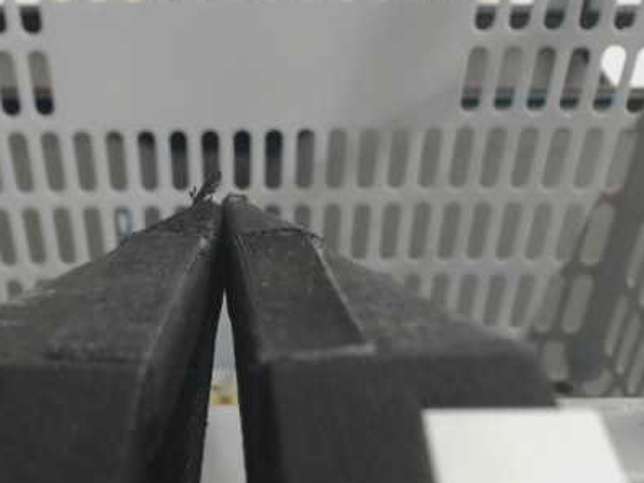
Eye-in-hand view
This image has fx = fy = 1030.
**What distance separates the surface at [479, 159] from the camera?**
approximately 55.2cm

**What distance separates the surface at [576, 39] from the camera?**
approximately 51.3cm

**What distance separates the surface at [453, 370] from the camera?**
approximately 6.5cm

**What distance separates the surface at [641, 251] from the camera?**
approximately 54.7cm

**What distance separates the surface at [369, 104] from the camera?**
approximately 52.2cm

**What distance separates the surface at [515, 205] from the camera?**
approximately 57.9cm

